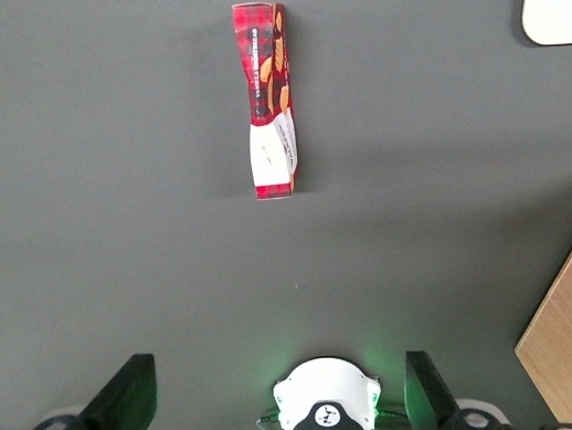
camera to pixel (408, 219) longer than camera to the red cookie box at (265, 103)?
yes
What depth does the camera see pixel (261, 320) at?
approximately 28.0 inches
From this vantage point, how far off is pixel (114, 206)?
approximately 25.2 inches
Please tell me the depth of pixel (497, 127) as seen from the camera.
approximately 21.8 inches
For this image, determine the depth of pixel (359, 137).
approximately 22.6 inches
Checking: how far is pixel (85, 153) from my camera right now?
approximately 23.9 inches
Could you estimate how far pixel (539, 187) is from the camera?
approximately 23.0 inches
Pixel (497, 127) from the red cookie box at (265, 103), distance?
approximately 12.4 inches
